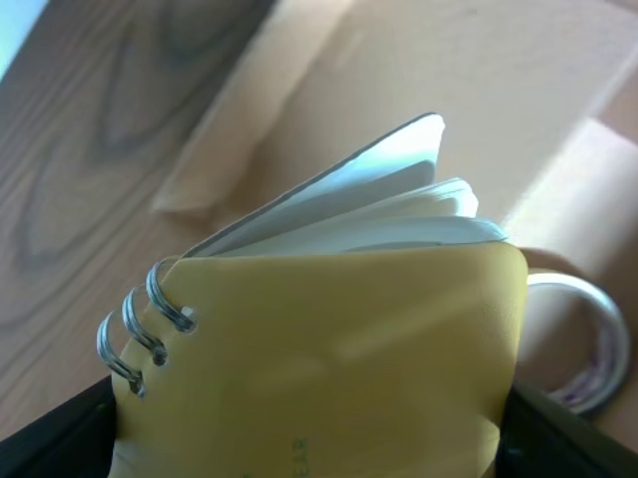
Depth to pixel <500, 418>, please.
~3.3 inches
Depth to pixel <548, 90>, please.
~7.4 inches
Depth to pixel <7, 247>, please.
~13.5 inches
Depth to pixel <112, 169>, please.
~12.7 inches
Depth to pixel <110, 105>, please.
~12.5 inches
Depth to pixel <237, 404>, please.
~3.1 inches
